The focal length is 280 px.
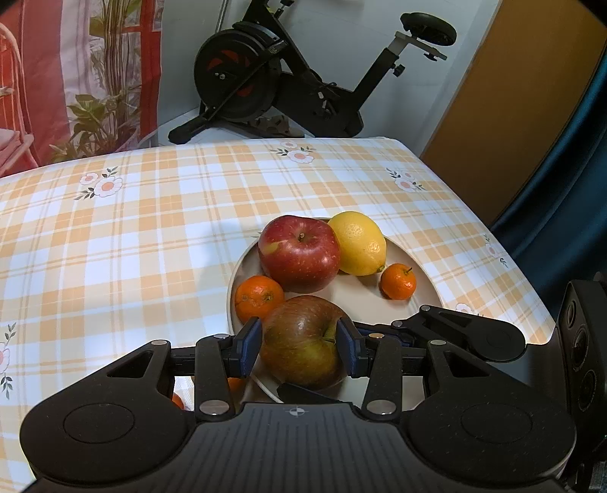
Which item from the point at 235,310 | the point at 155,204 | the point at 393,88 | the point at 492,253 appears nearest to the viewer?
the point at 235,310

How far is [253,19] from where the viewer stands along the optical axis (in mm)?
851

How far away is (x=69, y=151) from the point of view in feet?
1.646

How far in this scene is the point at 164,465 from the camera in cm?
4.0

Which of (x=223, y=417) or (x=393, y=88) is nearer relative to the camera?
(x=223, y=417)

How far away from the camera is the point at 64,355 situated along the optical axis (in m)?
0.159

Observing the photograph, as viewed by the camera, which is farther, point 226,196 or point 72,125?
point 72,125

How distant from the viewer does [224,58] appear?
99.9 centimetres

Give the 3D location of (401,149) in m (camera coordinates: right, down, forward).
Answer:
(0.210, -0.218, 0.514)

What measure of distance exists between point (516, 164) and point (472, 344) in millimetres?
735

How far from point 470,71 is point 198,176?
0.700 meters

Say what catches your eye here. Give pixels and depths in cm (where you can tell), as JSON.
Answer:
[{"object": "white wall", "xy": [341, 34], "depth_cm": 98.2}, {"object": "wooden door", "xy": [523, 102]}, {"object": "exercise bike", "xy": [288, 87], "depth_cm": 103.8}]

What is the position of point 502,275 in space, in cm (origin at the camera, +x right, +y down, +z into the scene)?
(30.8, 2.6, 34.5)

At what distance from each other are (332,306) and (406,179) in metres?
0.350

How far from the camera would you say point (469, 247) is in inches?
14.24

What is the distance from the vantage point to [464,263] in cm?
33.6

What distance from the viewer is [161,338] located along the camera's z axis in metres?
0.196

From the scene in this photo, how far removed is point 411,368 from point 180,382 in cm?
16.1
